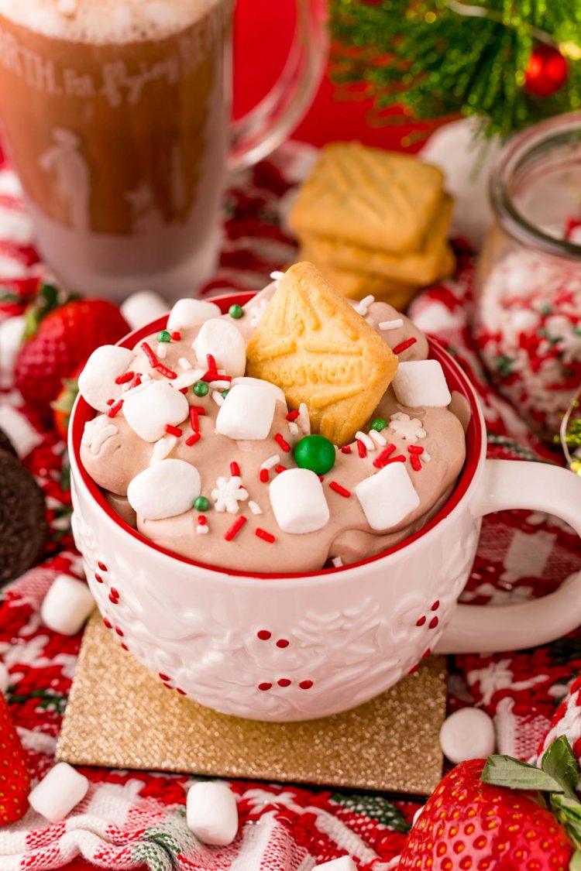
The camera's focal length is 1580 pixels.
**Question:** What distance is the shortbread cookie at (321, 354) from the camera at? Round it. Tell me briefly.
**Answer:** It's 38 cm away.

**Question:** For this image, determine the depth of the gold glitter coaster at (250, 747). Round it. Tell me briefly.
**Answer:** About 41 cm.

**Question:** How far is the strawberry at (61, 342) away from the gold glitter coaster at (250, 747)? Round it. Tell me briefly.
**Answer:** About 15 cm, straight-line.

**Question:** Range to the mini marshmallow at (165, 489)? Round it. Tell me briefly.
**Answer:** It's 36 cm away.

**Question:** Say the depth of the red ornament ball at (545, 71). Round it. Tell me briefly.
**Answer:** Looks like 51 cm.

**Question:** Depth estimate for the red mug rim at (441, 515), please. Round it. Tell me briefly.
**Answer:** Around 37 cm.

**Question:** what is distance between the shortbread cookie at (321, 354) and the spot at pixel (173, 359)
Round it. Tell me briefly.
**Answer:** 4 cm

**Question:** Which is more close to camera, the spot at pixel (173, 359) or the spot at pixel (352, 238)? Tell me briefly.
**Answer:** The spot at pixel (173, 359) is closer.

